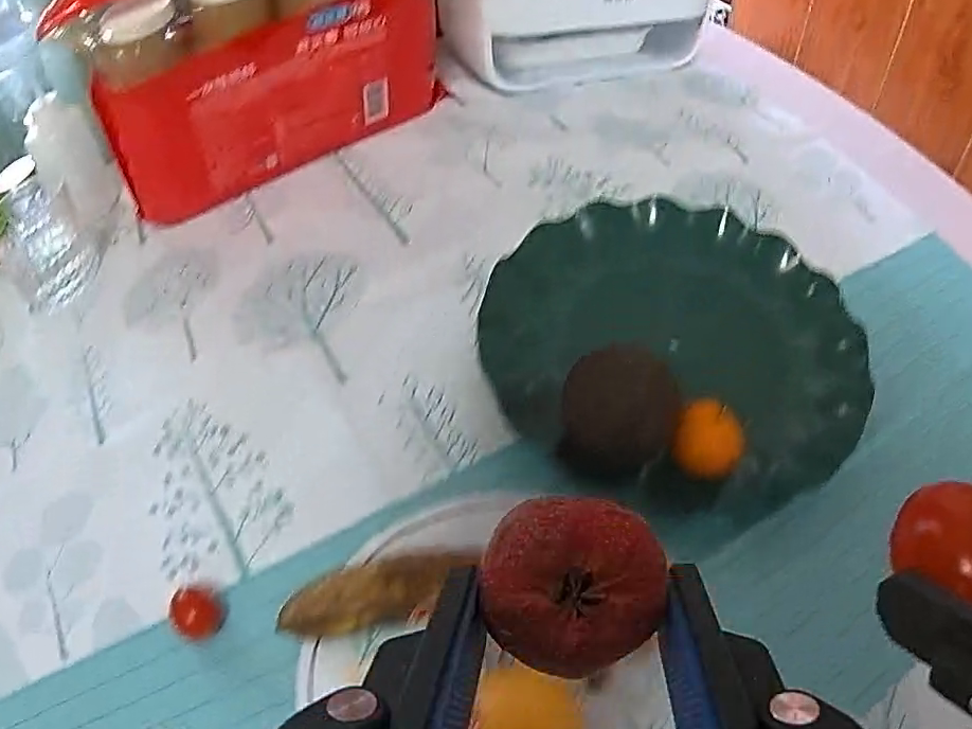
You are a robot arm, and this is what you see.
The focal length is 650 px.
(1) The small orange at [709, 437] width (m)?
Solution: 0.039 m or so.
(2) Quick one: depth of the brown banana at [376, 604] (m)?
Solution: The brown banana at [376, 604] sits about 0.278 m away.
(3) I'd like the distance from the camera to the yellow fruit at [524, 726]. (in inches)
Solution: Close to 9.3 in.
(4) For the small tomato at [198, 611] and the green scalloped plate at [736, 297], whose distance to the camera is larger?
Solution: I'd go with the green scalloped plate.
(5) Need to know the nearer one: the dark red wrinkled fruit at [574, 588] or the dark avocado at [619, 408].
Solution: It looks like the dark red wrinkled fruit is nearer.
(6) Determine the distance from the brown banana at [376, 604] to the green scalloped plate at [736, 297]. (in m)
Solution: Around 0.297 m.
